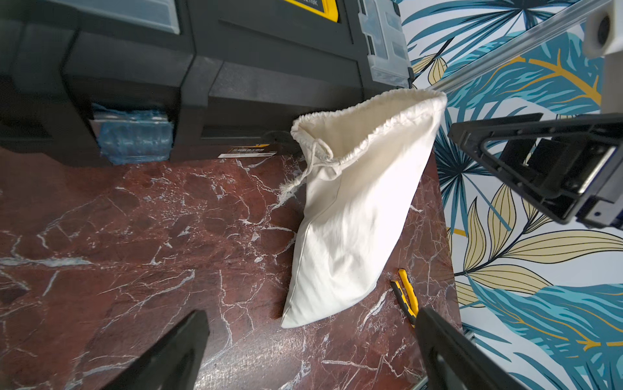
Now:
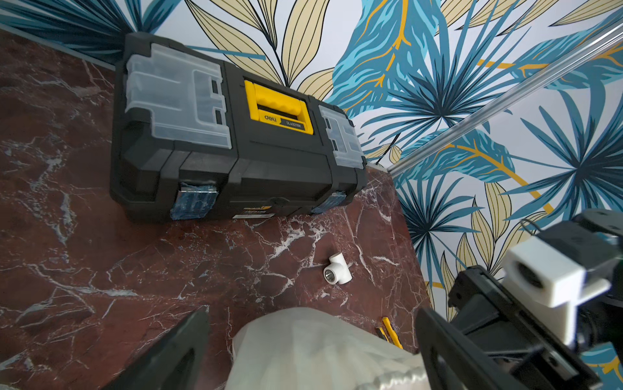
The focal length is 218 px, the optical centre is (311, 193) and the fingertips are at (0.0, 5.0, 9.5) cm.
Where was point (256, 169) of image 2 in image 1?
[234, 81]
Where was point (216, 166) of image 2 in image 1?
[150, 70]
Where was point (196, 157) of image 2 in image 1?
[96, 45]
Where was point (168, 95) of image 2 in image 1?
out of view
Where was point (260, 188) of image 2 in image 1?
[249, 117]
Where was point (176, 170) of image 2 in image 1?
[52, 73]
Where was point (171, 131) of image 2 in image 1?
out of view
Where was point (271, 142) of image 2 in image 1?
[261, 29]
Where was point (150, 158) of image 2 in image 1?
out of view
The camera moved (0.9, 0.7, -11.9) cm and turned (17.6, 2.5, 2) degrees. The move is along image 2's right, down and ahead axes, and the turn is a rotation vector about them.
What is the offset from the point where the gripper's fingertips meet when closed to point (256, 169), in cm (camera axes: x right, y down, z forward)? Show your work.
In image 1: (234, 81)
Lens distortion: small
With the camera's turn undone = (234, 81) rotated by (-17.6, -2.5, -2) degrees = (229, 158)
Disparity in x = 229 - 256 = -27 px
Pixels from centre = 229 - 311 = -82 px
Depth = (focal length * move right - pixels from centre * move ahead) / disparity = (218 * 0.9 - (-82) * (-11.9)) / (-27) = (196.2 - 975.8) / (-27) = -779.6 / (-27) = 28.9 cm
Right of the camera ~ -7.3 cm
Down from the camera ~ -3.0 cm
From the fingertips = (right, down, depth) - fingertips = (-7.3, -3.0, 28.9) - (0.0, 5.0, 9.5) = (-7.3, -8.0, 19.4) cm
Between the fingers? no
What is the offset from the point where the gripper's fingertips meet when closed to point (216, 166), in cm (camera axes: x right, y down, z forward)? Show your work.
In image 1: (150, 70)
Lens distortion: small
With the camera's turn undone = (150, 70) rotated by (-17.6, -2.5, -2) degrees = (151, 150)
Disparity in x = 151 - 216 = -65 px
Pixels from centre = 151 - 311 = -160 px
Depth = (focal length * move right - pixels from centre * move ahead) / disparity = (218 * 0.9 - (-160) * (-11.9)) / (-65) = (196.2 - 1904) / (-65) = -1707.8 / (-65) = 26.3 cm
Right of the camera = (x - centre x) * depth / focal length = (216 - 311) * 26.3 / 218 = -11.5 cm
Down from the camera = (y - centre y) * depth / focal length = (166 - 193) * 26.3 / 218 = -3.3 cm
From the fingertips = (right, down, depth) - fingertips = (-11.5, -3.3, 26.3) - (0.0, 5.0, 9.5) = (-11.5, -8.3, 16.8) cm
Between the fingers? no
